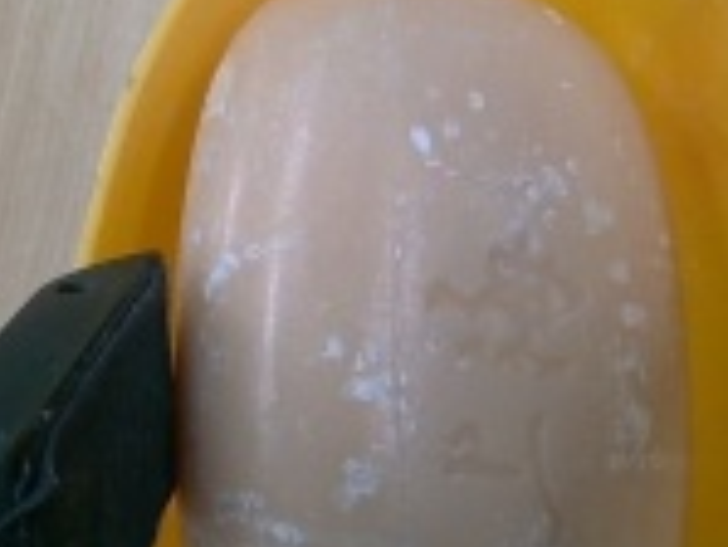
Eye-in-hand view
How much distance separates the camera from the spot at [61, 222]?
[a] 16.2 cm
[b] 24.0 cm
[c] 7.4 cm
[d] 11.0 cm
[a] 16.2 cm
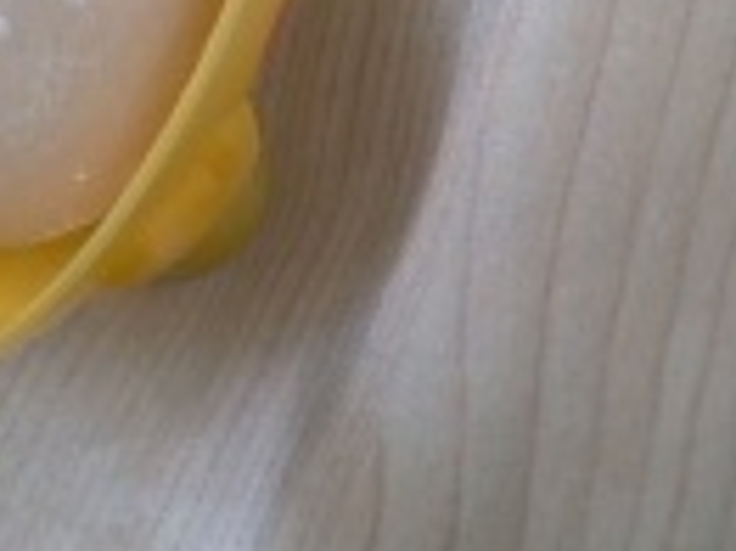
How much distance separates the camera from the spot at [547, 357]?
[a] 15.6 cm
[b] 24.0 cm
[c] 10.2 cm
[a] 15.6 cm
